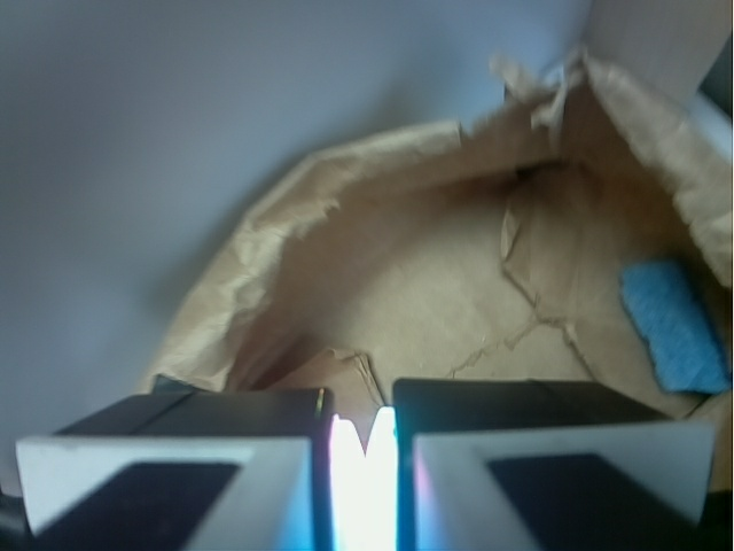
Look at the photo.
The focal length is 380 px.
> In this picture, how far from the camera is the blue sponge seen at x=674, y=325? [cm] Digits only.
18.6
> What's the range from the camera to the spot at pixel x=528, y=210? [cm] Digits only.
21.9
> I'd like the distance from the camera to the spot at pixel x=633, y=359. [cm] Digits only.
19.3
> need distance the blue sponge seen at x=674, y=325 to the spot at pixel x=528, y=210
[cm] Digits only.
9.9
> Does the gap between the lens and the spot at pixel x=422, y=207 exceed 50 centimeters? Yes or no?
No.
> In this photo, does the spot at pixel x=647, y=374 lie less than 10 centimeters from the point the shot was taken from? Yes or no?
No.
